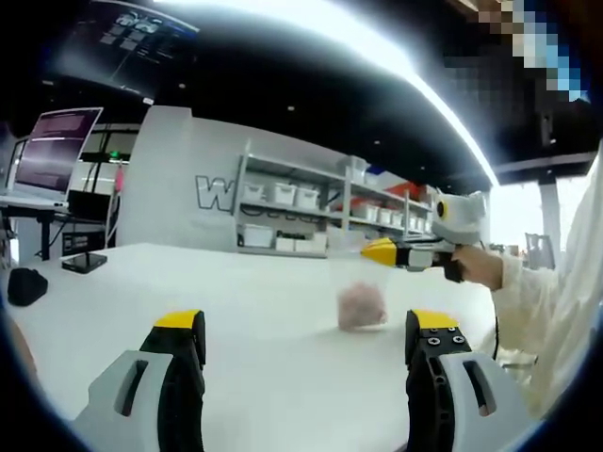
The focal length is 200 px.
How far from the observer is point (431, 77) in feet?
5.595

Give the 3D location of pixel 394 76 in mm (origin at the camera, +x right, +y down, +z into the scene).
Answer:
(1245, -2097, 2000)

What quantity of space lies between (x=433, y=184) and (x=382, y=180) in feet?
6.303

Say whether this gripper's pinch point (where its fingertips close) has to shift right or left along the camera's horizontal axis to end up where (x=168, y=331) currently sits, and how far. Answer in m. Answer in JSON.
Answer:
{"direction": "left", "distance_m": 0.068}

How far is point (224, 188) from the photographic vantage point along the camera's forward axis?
3.341 metres

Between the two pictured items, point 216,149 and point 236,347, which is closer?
point 236,347

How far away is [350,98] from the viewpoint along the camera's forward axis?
2649mm

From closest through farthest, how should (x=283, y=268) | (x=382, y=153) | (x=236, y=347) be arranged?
(x=236, y=347), (x=283, y=268), (x=382, y=153)

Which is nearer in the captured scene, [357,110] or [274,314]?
[274,314]

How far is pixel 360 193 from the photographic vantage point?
13.960 feet

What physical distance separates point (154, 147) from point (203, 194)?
1.384m

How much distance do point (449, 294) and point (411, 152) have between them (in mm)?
4359

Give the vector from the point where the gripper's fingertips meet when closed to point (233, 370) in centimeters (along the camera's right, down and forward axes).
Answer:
(-6.4, 8.3, 1.4)

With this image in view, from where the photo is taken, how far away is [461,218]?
20.6 cm

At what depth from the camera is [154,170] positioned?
2.647 metres

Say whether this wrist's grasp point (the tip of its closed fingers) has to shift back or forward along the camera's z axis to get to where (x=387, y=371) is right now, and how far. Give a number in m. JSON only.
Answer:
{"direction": "forward", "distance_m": 0.027}

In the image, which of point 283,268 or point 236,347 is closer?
point 236,347

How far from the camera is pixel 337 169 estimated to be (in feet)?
13.897

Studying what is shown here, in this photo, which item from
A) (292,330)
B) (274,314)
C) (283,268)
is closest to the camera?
(292,330)

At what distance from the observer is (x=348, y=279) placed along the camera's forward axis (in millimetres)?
267

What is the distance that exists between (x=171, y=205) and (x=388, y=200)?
4.670 m

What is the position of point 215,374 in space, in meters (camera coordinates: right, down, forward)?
(-0.080, 0.131, 0.125)

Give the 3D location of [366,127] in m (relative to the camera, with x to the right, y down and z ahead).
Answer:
(1.154, -1.881, 3.357)

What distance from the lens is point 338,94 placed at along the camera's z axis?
260.6 centimetres

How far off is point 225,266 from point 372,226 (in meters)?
4.363

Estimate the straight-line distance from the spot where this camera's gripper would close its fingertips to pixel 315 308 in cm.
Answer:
26.4

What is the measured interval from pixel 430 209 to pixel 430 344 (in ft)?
20.264
